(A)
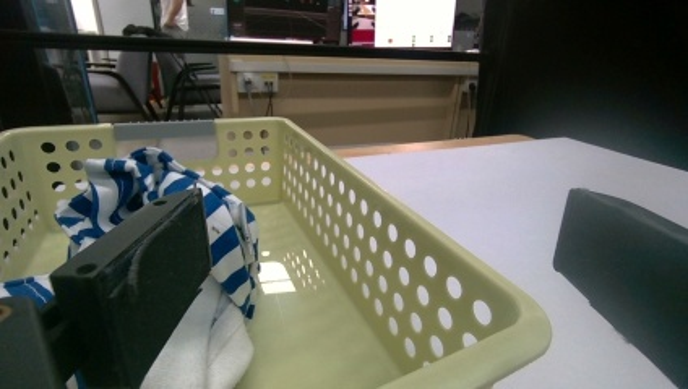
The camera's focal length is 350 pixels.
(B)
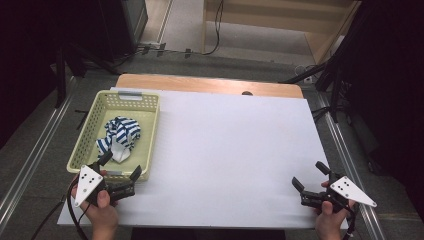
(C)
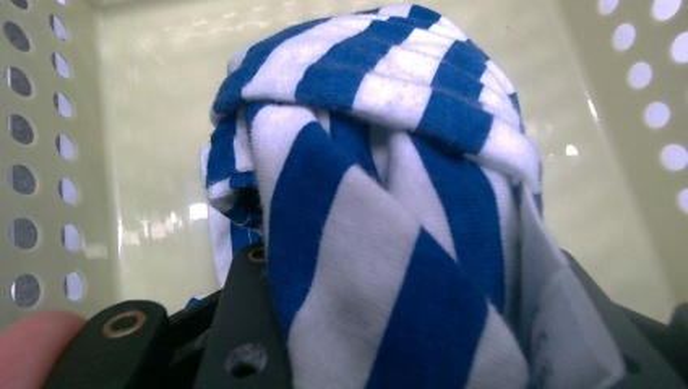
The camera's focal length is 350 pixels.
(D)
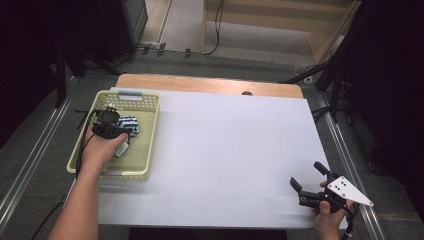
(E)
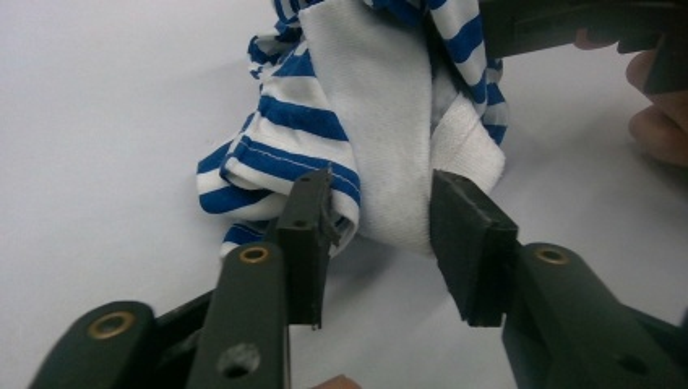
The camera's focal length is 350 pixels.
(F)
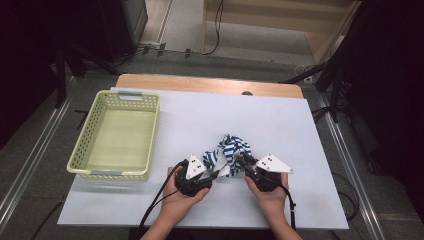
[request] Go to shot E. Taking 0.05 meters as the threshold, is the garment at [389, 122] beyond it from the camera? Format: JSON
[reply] {"answer": true}
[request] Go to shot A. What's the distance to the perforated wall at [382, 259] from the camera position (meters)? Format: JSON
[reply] {"answer_m": 0.187}
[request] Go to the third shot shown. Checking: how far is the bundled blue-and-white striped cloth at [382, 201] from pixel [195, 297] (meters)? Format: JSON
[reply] {"answer_m": 0.099}
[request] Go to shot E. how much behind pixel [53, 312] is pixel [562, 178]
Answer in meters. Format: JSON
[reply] {"answer_m": 0.058}
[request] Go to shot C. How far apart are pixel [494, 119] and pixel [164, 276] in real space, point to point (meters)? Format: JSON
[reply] {"answer_m": 0.122}
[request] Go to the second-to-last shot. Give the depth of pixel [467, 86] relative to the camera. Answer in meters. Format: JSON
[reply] {"answer_m": 0.124}
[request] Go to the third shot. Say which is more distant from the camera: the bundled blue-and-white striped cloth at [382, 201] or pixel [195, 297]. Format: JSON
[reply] {"answer": "pixel [195, 297]"}
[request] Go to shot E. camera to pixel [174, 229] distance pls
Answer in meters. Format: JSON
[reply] {"answer_m": 0.134}
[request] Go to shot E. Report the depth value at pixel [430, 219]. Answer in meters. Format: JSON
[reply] {"answer_m": 0.103}
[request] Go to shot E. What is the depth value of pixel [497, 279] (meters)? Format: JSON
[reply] {"answer_m": 0.074}
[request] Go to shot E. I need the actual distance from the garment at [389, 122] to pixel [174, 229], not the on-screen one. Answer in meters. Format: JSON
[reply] {"answer_m": 0.090}
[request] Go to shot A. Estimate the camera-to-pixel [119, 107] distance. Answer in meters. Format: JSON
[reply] {"answer_m": 2.751}
